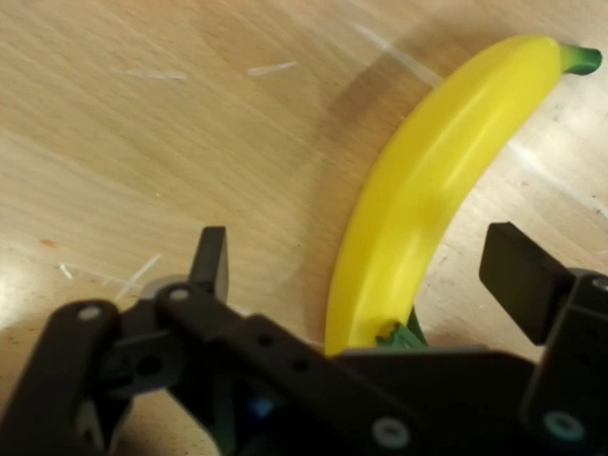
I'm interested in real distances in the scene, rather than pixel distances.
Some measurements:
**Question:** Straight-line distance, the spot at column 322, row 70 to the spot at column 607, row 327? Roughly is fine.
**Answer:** 13 centimetres

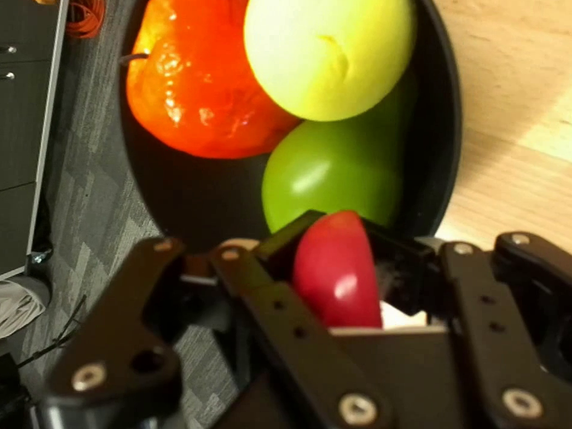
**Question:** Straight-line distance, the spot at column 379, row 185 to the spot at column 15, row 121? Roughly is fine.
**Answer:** 181 centimetres

